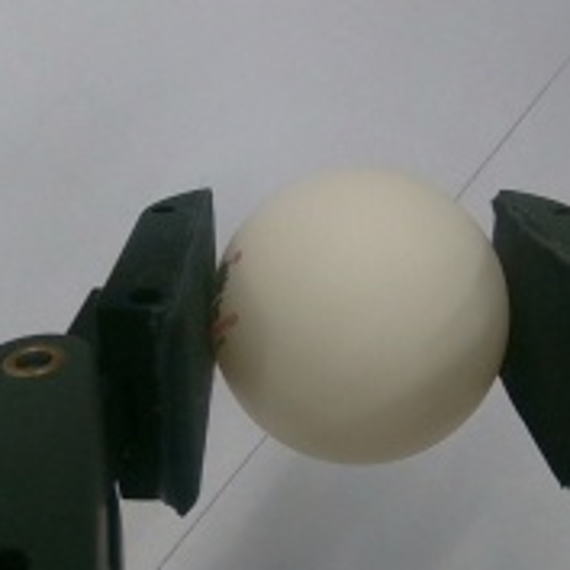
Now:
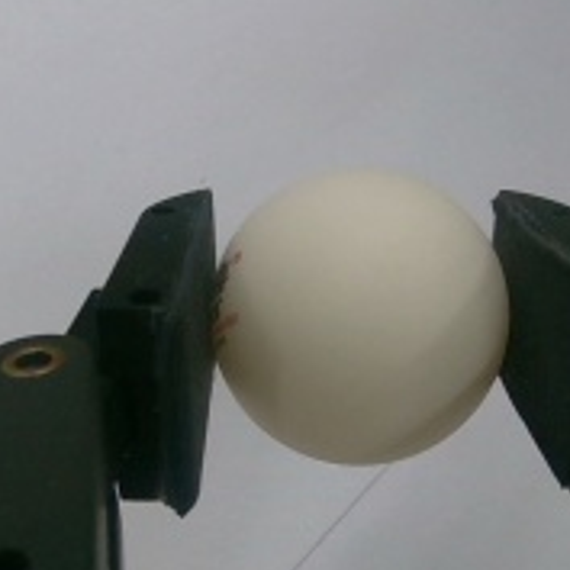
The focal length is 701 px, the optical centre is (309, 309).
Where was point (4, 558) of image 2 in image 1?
on the gripper
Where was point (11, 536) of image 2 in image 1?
on the gripper
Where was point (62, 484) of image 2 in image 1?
on the gripper
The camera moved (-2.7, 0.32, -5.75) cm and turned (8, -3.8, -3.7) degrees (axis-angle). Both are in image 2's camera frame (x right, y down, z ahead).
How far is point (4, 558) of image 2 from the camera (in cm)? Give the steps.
In image 1: it moves with the camera, so can't triangulate
Depth ≈ 5.4 cm
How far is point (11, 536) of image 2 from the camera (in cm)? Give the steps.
In image 1: it moves with the camera, so can't triangulate
Depth ≈ 5.5 cm
